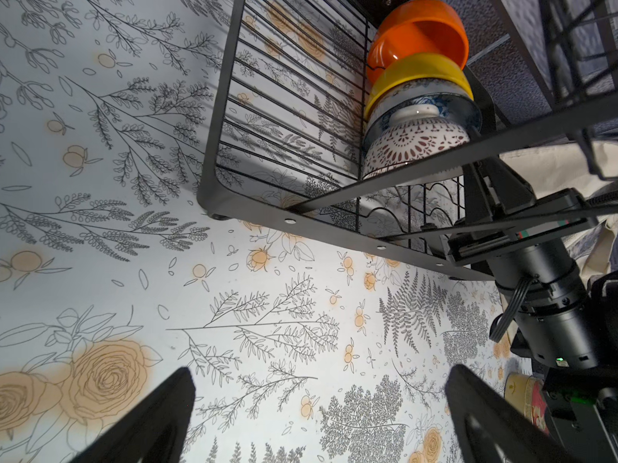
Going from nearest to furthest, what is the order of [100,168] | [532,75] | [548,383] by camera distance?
[100,168], [548,383], [532,75]

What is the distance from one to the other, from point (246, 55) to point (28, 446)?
290 mm

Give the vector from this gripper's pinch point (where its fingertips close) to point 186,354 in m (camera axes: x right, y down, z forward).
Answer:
(-0.089, 0.031, 0.091)

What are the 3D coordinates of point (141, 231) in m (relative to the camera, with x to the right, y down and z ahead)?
(-0.113, 0.000, 0.180)

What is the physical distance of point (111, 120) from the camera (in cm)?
17.9

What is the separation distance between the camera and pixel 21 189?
15.1cm

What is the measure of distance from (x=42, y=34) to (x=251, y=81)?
13.6cm

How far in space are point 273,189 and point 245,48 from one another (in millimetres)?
126

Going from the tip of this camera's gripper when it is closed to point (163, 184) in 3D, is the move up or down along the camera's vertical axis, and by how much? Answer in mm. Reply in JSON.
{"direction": "up", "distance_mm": 82}

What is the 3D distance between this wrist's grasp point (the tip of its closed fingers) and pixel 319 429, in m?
0.19

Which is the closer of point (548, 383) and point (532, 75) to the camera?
point (548, 383)

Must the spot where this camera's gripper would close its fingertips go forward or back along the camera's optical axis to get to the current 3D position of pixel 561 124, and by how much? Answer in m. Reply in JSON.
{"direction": "back", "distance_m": 0.025}

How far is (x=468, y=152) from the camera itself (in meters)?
0.09

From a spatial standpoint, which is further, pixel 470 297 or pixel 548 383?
pixel 470 297

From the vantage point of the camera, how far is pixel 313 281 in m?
0.26

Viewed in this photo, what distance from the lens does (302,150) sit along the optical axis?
26.7 centimetres

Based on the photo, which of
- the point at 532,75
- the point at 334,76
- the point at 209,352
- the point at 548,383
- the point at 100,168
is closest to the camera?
the point at 100,168

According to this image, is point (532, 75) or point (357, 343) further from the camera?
point (532, 75)

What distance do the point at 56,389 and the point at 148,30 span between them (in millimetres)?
229

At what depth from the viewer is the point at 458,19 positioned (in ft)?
0.84

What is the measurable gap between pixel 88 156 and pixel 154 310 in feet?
0.33

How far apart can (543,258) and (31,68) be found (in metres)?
0.36

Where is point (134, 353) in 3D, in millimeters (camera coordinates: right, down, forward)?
(-111, 73, 170)

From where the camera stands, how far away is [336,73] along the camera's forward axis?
0.31 metres

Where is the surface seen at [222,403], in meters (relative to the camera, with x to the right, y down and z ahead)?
(-0.064, 0.119, 0.195)

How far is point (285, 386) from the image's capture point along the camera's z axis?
0.23 m

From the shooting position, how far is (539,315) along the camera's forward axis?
0.20 meters
